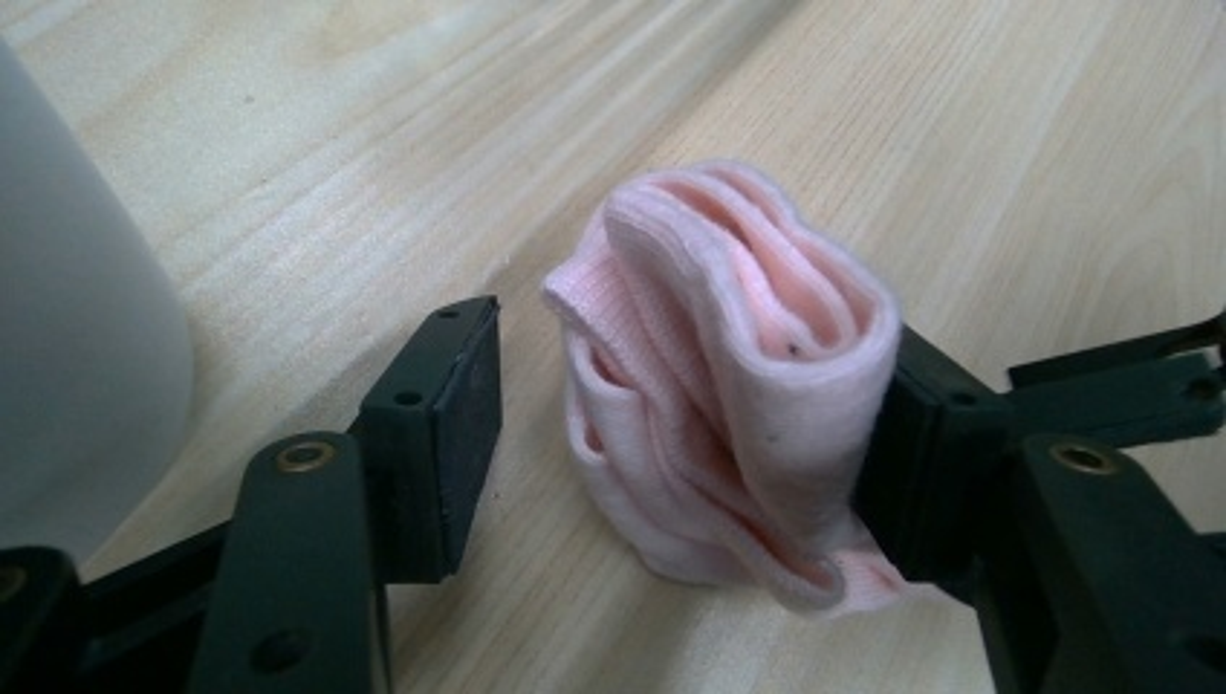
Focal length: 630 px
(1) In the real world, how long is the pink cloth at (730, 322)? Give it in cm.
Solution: 6.9
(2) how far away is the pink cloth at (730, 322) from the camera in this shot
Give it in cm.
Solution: 7.3
